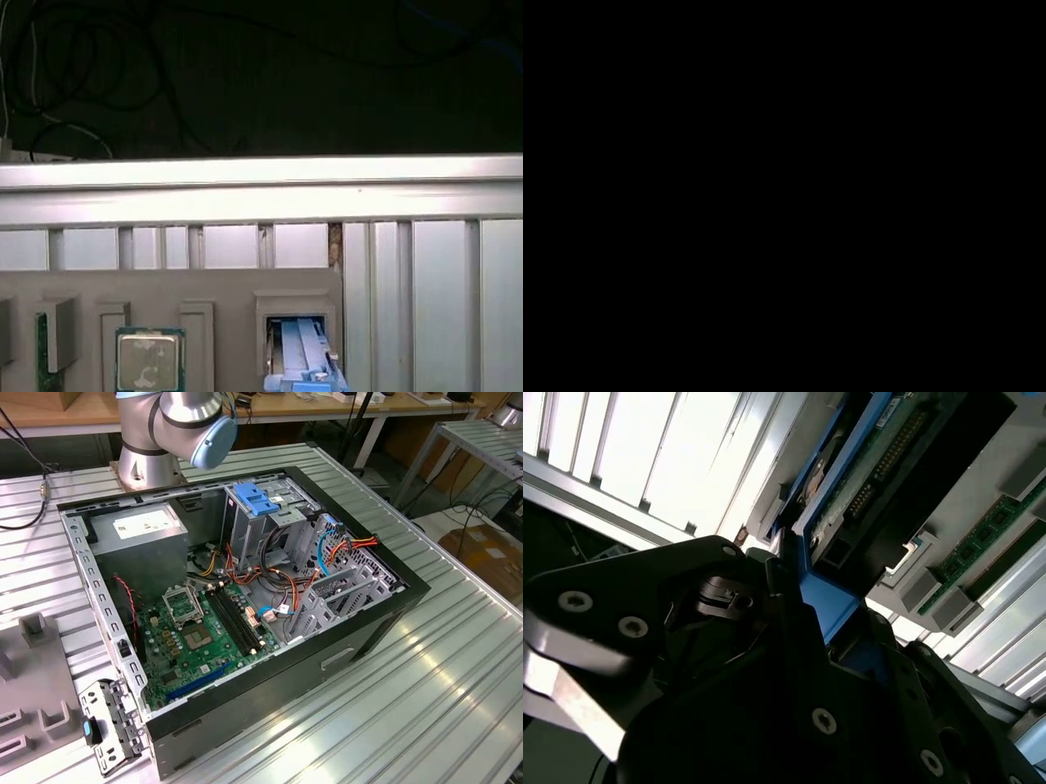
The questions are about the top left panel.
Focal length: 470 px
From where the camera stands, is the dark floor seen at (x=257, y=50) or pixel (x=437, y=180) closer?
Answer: Pixel (x=437, y=180), by the look of it.
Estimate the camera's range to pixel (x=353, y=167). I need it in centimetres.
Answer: 26.8 centimetres.
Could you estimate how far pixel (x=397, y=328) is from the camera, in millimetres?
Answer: Approximately 263 millimetres.
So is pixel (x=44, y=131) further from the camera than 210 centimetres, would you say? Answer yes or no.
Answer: no
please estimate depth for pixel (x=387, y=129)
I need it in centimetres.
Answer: Approximately 110.1 centimetres.
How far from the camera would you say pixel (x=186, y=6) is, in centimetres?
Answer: Around 112.4 centimetres.
